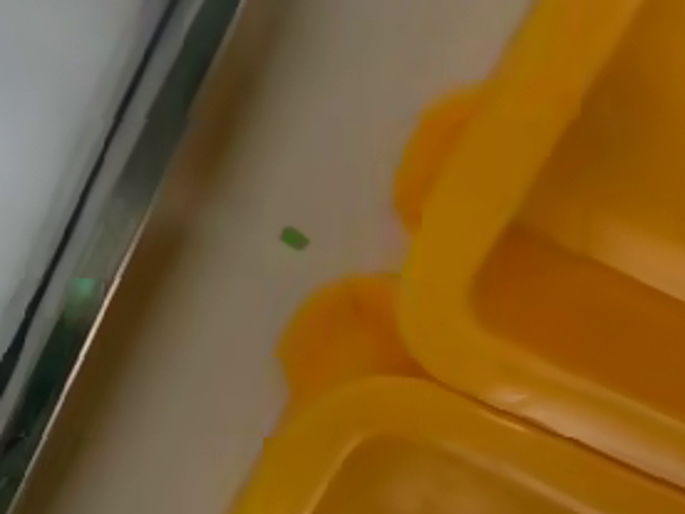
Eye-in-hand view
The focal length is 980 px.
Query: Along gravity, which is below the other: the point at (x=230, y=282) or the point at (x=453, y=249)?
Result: point at (x=230, y=282)
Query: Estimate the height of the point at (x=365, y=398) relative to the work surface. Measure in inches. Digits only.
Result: 2.7
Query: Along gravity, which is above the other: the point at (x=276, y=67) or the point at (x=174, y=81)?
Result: point at (x=174, y=81)
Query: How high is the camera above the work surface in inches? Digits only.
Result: 9.9
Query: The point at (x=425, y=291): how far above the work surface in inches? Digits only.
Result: 2.7
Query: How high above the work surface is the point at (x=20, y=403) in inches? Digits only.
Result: 1.2
